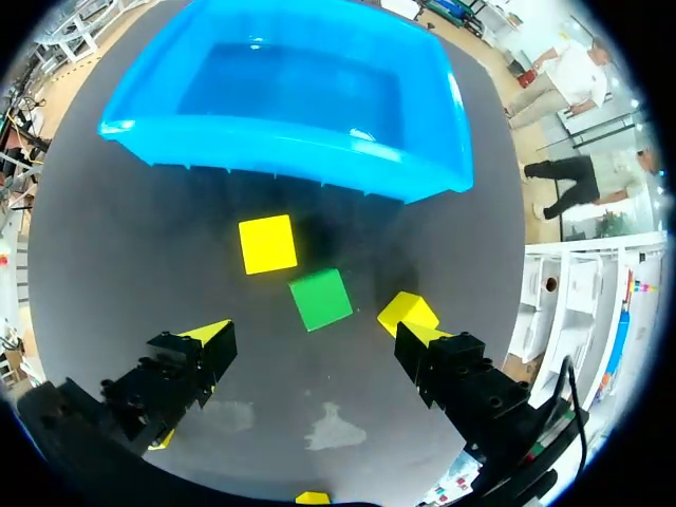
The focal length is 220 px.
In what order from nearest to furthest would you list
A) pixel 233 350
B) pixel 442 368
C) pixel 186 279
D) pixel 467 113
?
pixel 442 368
pixel 233 350
pixel 186 279
pixel 467 113

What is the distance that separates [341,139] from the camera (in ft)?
0.300

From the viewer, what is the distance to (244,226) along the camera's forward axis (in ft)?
0.392

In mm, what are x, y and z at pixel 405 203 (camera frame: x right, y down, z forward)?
(64, -35, 167)

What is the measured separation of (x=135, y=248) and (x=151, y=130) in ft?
0.325

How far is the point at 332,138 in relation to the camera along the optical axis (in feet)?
0.298

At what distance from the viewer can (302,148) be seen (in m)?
0.099

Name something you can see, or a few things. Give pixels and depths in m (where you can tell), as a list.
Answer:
- small green cube [319,299]: 0.125 m
- dark table [128,265]
- open blue plastic bin [286,158]: 0.118 m

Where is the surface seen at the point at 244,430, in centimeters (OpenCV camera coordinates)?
(-6.9, 15.7, 13.3)

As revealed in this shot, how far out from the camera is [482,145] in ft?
0.644

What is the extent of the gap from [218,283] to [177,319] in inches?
1.78

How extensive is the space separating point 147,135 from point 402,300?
0.196 metres

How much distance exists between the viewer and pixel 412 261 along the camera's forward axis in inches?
6.57

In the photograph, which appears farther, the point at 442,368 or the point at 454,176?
the point at 454,176

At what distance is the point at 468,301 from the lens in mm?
177

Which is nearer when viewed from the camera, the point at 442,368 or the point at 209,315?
the point at 442,368

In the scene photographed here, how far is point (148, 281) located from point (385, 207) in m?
0.191

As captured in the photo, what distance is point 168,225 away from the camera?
0.134 m
